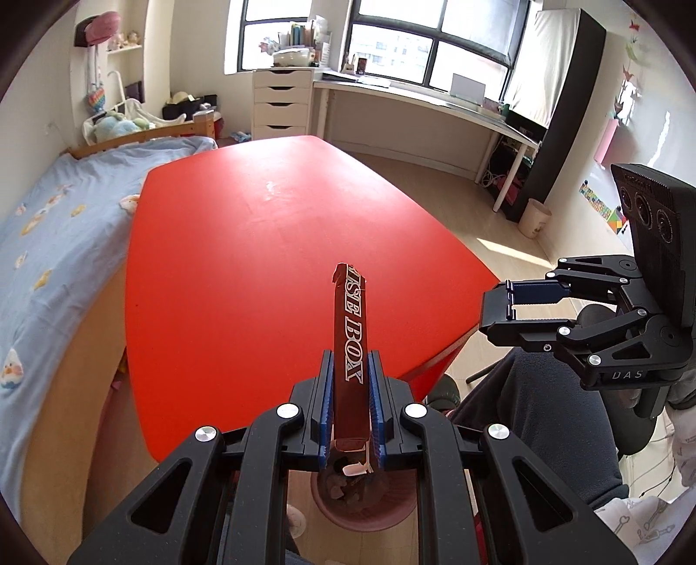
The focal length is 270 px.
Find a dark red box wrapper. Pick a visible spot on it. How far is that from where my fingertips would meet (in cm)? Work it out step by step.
Where the fingertips would meet: pixel (350, 364), depth: about 13.1 cm
Dark red box wrapper: pixel (351, 399), depth: about 10.2 cm
Forward = object depth - fingertip depth = 10.2 - 13.1 = -2.9 cm
Right of the fingertips: about 0.0 cm
Down from the fingertips: about 0.7 cm
Total distance = sqrt(forward^2 + right^2 + down^2) = sqrt((-2.9)^2 + 0.0^2 + 0.7^2) = 3.0 cm
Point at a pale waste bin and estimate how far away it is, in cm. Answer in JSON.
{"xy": [535, 216], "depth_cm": 140.9}
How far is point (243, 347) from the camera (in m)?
0.258
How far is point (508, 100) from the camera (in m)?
1.477
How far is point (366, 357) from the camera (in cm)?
11.4
